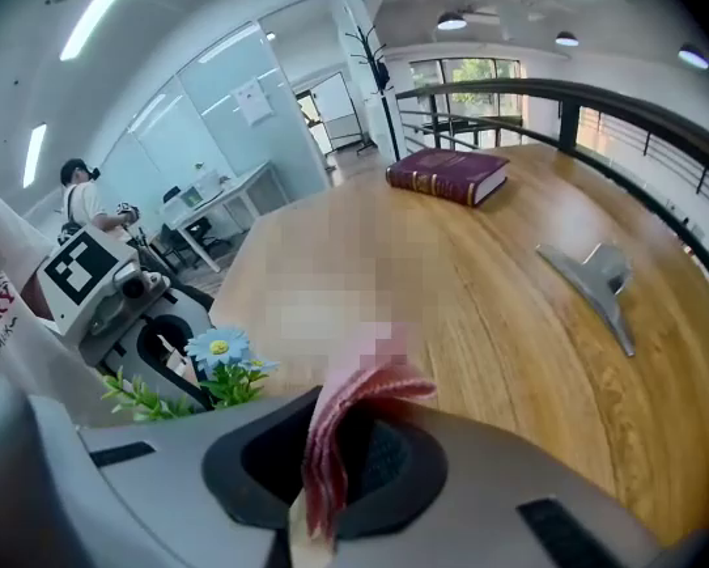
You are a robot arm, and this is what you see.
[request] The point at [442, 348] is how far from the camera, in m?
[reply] 0.185 m or so.
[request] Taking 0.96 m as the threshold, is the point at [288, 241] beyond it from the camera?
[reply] Nope.
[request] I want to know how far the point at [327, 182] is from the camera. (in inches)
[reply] Somewhere near 92.2 in.
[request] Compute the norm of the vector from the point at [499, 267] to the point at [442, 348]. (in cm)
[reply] It comes to 13.1 cm.
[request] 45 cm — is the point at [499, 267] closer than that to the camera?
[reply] Yep.
